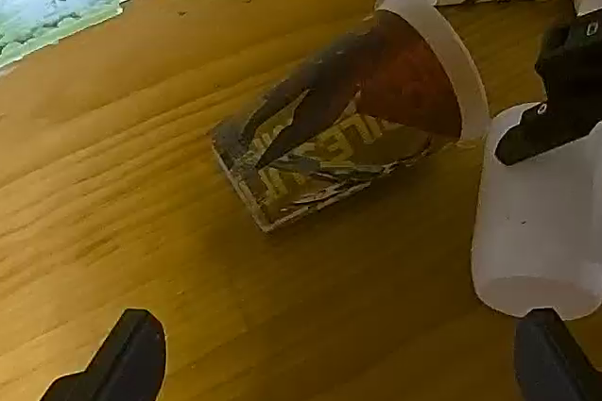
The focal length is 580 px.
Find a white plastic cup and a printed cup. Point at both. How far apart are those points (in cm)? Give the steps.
White plastic cup: pixel (545, 219), depth ≈ 22.6 cm
Printed cup: pixel (392, 91), depth ≈ 24.3 cm
Offset across the image ≈ 8.2 cm
Depth offset = 24.3 - 22.6 = 1.7 cm
Total distance = √(offset across the image² + depth offset²) = √(8.2² + 1.7²) = 8.4 cm
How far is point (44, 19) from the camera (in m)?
0.378
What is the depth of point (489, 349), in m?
0.245
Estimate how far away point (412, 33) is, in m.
0.248
